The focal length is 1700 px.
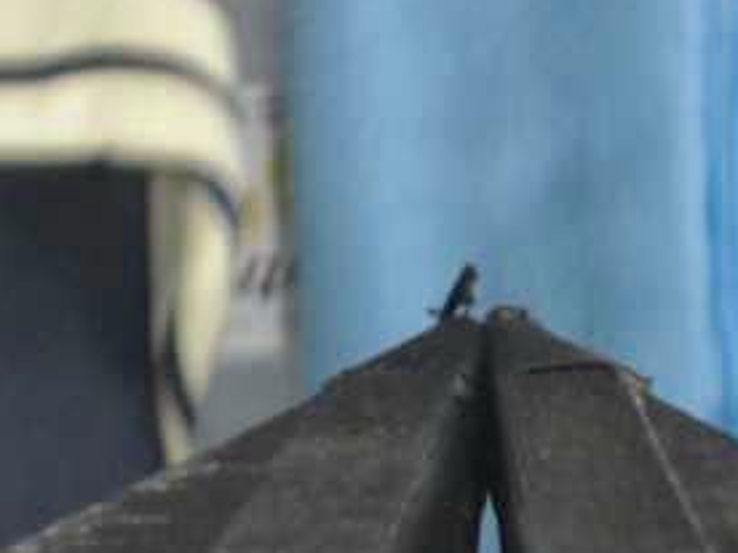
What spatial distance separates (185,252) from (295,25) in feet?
0.16

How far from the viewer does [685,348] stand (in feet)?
0.98

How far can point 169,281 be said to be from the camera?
322 mm

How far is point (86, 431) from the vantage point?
1.070 feet

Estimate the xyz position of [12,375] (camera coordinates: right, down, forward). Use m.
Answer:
(-0.067, 0.019, 0.329)

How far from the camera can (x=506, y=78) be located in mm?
313

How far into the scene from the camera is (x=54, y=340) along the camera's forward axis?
0.33 metres

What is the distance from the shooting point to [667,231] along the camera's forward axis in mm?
306

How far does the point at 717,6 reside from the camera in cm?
31.8

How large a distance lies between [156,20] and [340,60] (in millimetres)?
36

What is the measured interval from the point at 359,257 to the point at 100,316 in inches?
2.11

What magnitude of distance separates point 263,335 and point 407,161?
2.00 inches

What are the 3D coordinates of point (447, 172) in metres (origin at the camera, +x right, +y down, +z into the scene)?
(0.014, -0.019, 0.312)

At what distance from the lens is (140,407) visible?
1.074 ft

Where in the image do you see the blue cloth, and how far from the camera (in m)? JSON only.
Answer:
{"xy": [512, 102], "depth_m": 0.313}
